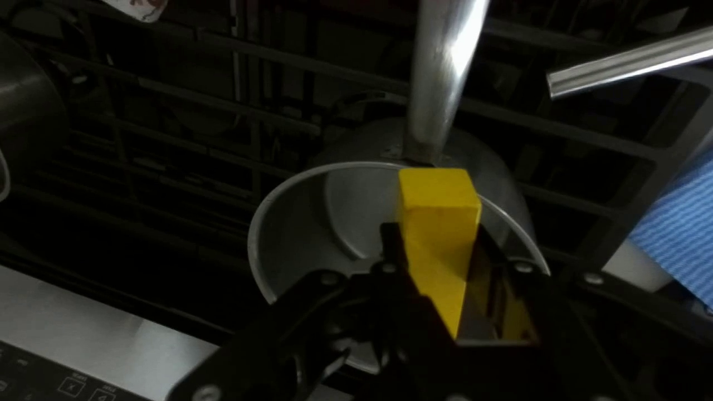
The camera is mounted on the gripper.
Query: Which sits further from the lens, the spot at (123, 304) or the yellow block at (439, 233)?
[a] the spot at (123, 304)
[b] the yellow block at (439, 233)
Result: [a]
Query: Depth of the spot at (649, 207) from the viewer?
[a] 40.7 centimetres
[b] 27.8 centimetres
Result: [b]
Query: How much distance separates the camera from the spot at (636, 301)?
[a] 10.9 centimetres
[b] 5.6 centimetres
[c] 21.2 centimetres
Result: [a]
